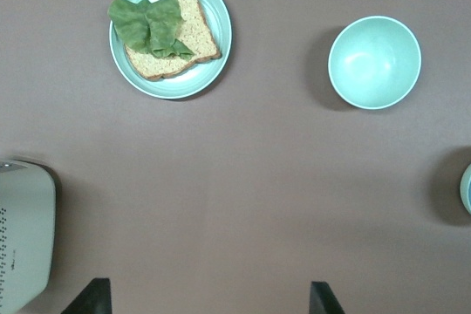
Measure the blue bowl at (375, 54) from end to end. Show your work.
Physical size ≈ 13.4 cm
Endpoints: (343, 31), (406, 94)
Apparent size = √((406 − 343)² + (94 − 31)²) = 89 px
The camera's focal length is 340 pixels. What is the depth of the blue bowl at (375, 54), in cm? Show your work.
Depth = focal length × physical size / apparent size = 340 × 13.4 / 89 = 51.2 cm
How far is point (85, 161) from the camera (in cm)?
60.0
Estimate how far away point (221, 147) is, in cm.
58.1
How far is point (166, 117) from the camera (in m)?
0.58
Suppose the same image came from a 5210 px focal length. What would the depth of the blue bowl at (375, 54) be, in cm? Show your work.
Depth = focal length × physical size / apparent size = 5210 × 13.4 / 89 = 784.4 cm
